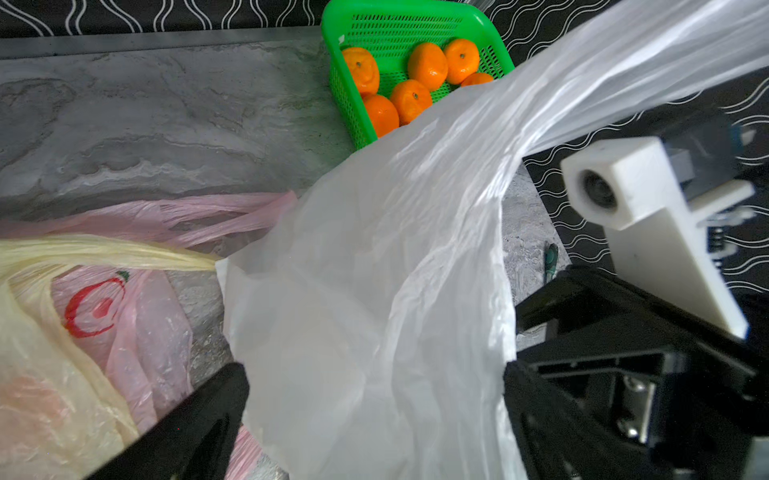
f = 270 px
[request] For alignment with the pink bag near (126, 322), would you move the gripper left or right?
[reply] The answer is left.
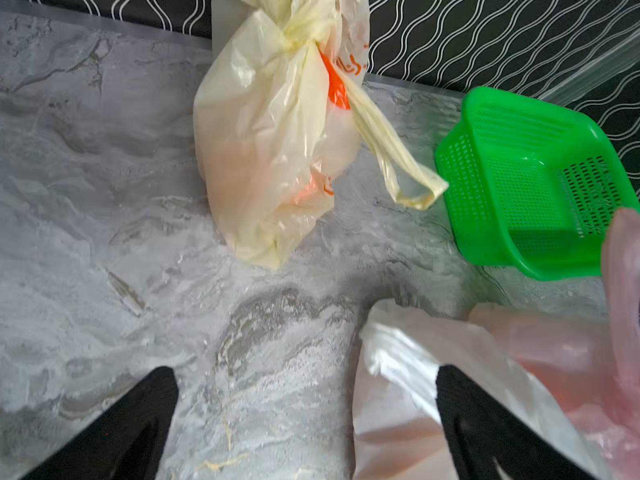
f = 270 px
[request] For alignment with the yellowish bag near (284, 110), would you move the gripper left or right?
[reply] The answer is left.
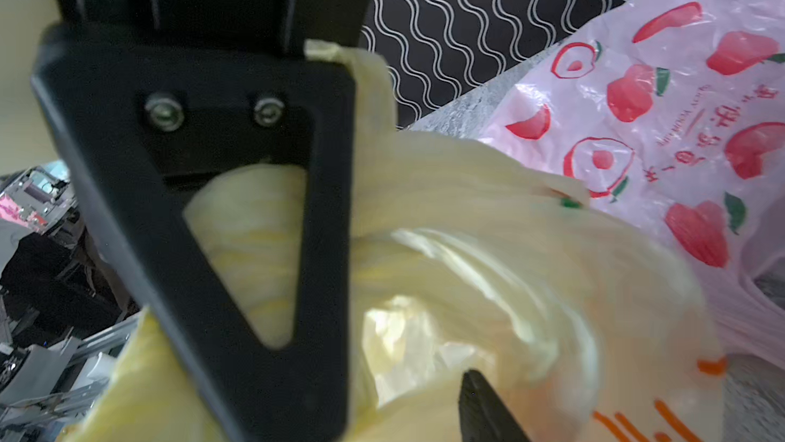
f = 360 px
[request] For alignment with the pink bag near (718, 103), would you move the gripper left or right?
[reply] The answer is right.
